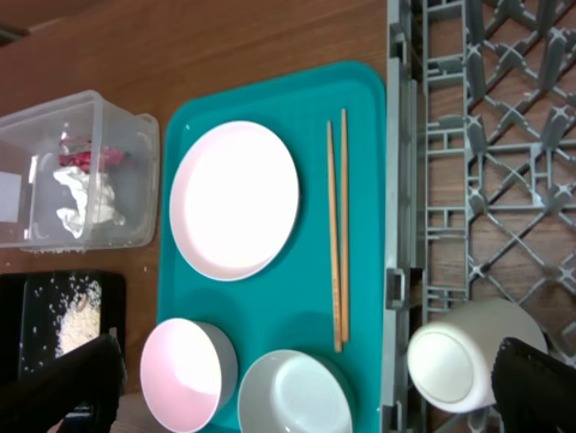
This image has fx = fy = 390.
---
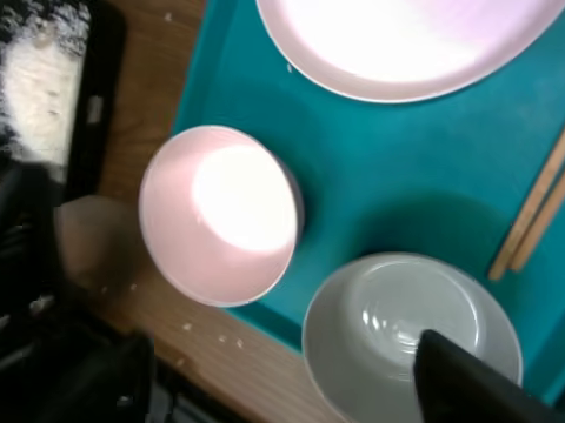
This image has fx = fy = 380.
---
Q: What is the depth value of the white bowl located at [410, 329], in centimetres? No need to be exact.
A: 26 centimeters.
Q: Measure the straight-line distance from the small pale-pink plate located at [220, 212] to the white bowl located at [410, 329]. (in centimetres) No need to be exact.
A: 16 centimeters.
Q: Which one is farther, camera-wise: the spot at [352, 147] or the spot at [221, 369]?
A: The spot at [221, 369].
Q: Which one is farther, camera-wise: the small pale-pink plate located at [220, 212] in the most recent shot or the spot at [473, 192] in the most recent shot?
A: The small pale-pink plate located at [220, 212] in the most recent shot.
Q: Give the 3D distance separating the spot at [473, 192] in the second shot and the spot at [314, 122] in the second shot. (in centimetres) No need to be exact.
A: 11 centimeters.
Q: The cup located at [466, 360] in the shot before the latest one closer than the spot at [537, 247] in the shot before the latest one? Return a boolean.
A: True
